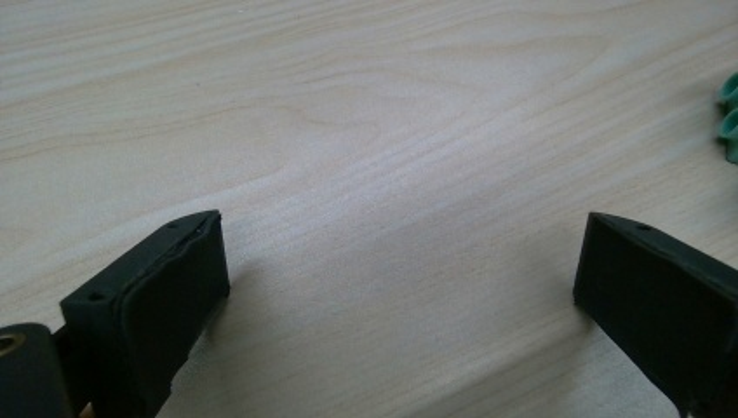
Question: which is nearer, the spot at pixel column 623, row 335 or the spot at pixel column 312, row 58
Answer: The spot at pixel column 623, row 335.

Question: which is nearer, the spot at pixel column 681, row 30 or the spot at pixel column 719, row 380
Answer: The spot at pixel column 719, row 380.

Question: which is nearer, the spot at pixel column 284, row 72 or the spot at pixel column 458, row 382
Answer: The spot at pixel column 458, row 382.

